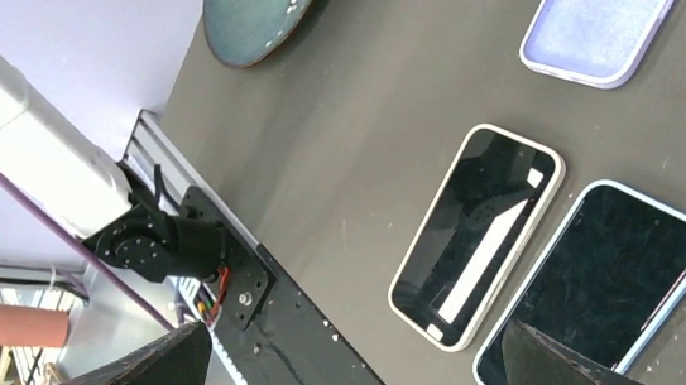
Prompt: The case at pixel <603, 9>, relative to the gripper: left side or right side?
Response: right

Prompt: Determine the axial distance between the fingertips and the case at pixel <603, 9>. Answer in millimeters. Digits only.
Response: 237

